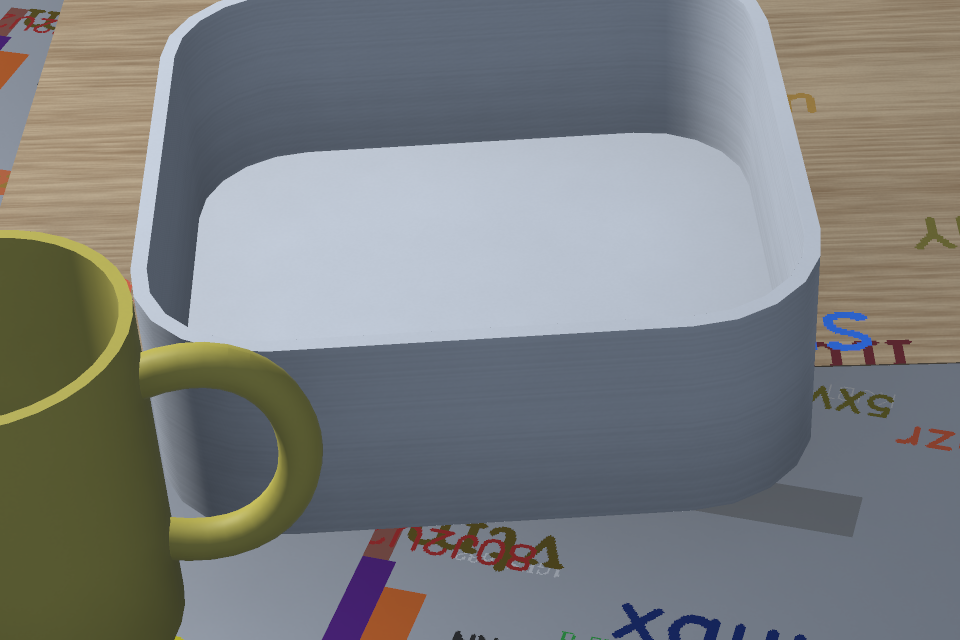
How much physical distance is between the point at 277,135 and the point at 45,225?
72 millimetres

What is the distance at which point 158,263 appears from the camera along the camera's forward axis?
22.59 inches

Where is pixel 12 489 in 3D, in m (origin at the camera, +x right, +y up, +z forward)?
(-0.096, -0.035, 0.476)

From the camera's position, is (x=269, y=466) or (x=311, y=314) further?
(x=311, y=314)

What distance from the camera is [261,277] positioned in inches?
25.12

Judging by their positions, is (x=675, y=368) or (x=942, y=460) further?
(x=942, y=460)

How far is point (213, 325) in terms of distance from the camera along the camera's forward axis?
62.2 cm

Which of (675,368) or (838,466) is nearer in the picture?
(675,368)

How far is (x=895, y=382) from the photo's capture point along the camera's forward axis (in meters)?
0.596

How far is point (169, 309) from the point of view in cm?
58.9

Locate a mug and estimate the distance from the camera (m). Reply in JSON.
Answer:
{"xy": [104, 456], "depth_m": 0.487}

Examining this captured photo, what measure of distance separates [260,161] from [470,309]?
9.7 cm

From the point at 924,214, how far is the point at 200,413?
0.224 meters

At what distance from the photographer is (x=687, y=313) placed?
2.023 ft

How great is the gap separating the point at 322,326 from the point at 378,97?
0.087 m

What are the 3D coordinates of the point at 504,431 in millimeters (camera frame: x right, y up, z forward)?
(6, -26, 543)

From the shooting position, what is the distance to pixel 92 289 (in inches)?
20.22

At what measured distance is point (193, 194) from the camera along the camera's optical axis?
2.138 feet
